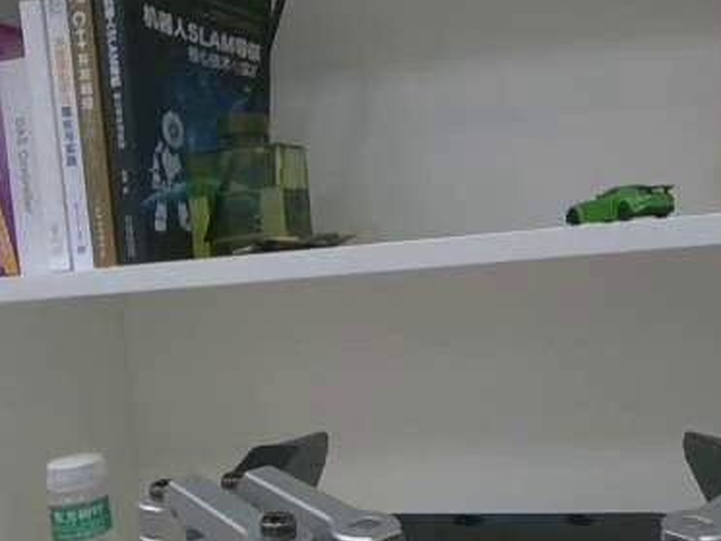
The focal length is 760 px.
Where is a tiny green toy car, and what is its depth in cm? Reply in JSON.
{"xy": [626, 202], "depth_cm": 49.7}
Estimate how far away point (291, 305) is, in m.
0.752
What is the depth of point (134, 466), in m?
0.788
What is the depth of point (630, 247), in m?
0.453
